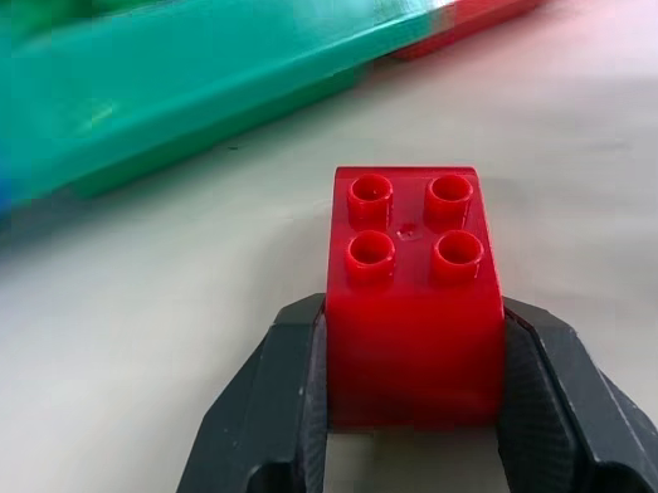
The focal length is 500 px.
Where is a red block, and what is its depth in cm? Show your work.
Location: (414, 301)
Endpoints: (326, 298), (500, 298)
Span in pixels = 500 - 326 = 174 px
True span: about 3.1 cm
Depth = focal length * true span / span in pixels = 500 * 3.1 / 174 = 8.9 cm
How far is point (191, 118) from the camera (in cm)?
12.8
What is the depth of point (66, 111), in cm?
11.6
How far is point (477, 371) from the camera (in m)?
0.087
